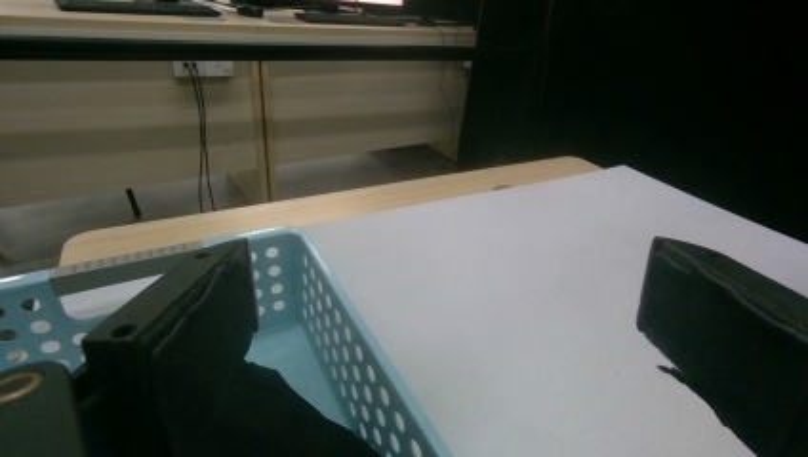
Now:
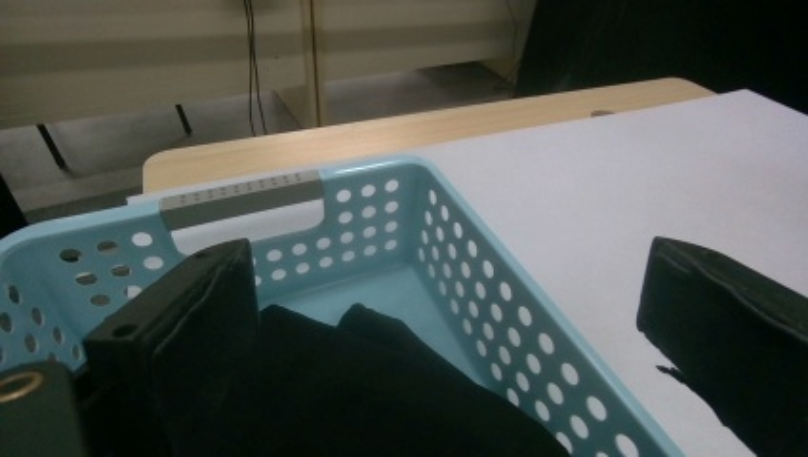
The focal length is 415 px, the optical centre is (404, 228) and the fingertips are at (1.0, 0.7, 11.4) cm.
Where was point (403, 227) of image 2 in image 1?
[288, 289]
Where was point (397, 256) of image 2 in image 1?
[286, 316]
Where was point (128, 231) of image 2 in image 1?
[17, 297]
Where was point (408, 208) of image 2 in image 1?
[291, 272]
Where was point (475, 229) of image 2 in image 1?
[328, 284]
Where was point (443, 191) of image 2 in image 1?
[309, 254]
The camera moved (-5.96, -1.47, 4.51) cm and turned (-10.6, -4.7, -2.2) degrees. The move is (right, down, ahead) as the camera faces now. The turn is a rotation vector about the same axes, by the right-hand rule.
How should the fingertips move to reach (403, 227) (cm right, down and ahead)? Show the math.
Same point in image 1: (288, 289)
Lens distortion: small
With the camera's turn undone = (288, 289) rotated by (10.6, 4.7, 2.2) degrees = (324, 208)
Disparity in x = 324 - 403 = -79 px
Pixels from centre = 324 - 404 = -80 px
Depth = (focal length · move right - pixels from centre · move ahead) / disparity = (415 · (-5.96) - (-80) · 4.51) / (-79) = (-2473.4 - (-360.8)) / (-79) = -2112.6 / (-79) = 26.7 cm
Right of the camera = (x - centre x) · depth / focal length = (403 - 404) · 26.7 / 415 = -0.1 cm
Down from the camera = (y - centre y) · depth / focal length = (227 - 228) · 26.7 / 415 = -0.1 cm
Offset = (right, down, depth) - fingertips = (-0.1, -0.1, 26.7) - (1.0, 0.7, 11.4) = (-1.1, -0.8, 15.3) cm
Is that point where the fingertips would close? no
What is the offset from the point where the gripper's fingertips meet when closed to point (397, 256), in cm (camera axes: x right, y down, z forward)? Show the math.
Same point in image 1: (286, 316)
Lens distortion: small
With the camera's turn undone = (286, 316) rotated by (10.6, 4.7, 2.2) degrees = (322, 233)
Disparity in x = 322 - 397 = -75 px
Pixels from centre = 322 - 404 = -82 px
Depth = (focal length · move right - pixels from centre · move ahead) / disparity = (415 · (-5.96) - (-82) · 4.51) / (-75) = (-2473.4 - (-369.82)) / (-75) = -2103.58 / (-75) = 28.0 cm
Right of the camera = (x - centre x) · depth / focal length = (397 - 404) · 28.0 / 415 = -0.5 cm
Down from the camera = (y - centre y) · depth / focal length = (256 - 228) · 28.0 / 415 = 1.9 cm
Offset = (right, down, depth) - fingertips = (-0.5, 1.9, 28.0) - (1.0, 0.7, 11.4) = (-1.5, 1.2, 16.6) cm
Is that point where the fingertips would close? no
